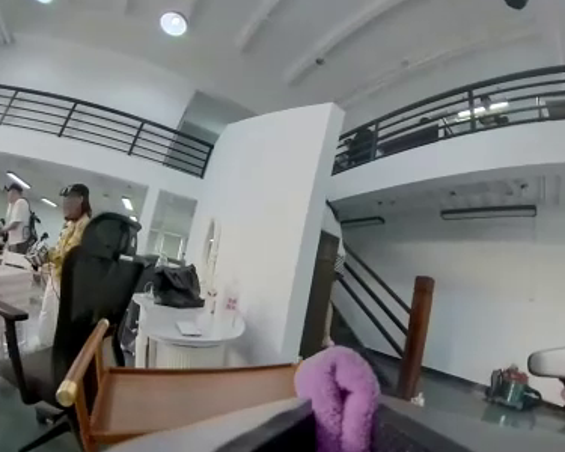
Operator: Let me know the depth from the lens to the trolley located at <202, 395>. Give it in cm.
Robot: 48.3 centimeters.
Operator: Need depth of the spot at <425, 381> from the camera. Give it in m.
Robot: 1.903 meters.
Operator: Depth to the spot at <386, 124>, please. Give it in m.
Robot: 3.280 meters.
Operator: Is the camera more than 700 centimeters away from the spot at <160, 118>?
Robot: Nope.
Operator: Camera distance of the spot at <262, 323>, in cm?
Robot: 111.5 centimeters.
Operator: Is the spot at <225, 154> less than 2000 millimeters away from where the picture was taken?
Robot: Nope.
